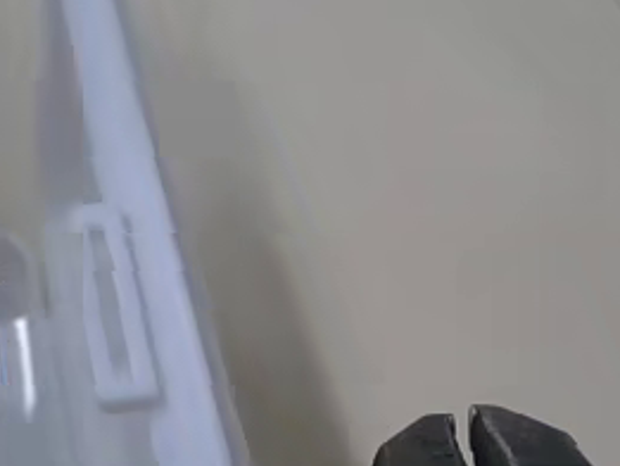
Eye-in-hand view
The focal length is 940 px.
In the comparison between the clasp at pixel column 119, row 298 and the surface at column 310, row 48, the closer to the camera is the clasp at pixel column 119, row 298.
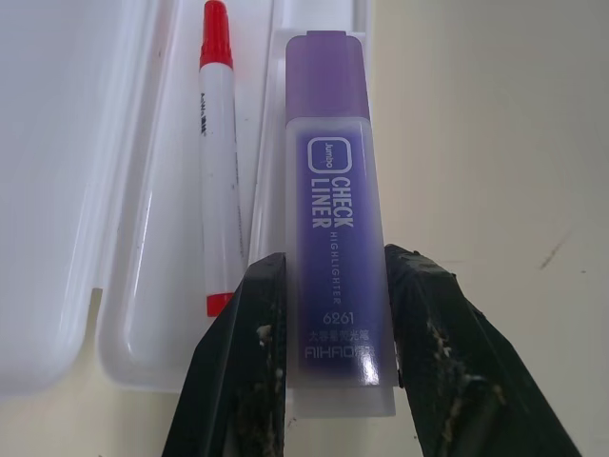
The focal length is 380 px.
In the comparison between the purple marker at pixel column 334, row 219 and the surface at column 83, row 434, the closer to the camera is the purple marker at pixel column 334, row 219.
